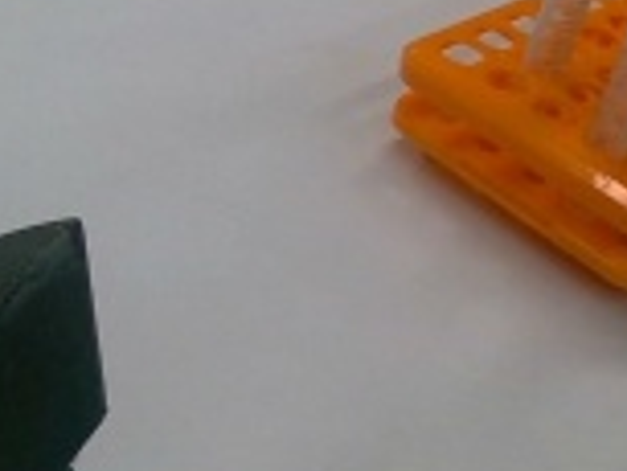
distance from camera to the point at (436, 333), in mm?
288

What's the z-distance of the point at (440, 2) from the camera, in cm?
46.0

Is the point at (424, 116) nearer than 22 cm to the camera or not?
No

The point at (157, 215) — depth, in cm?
31.2

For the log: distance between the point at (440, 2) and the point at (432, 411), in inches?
10.4

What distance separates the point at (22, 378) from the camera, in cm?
7.9

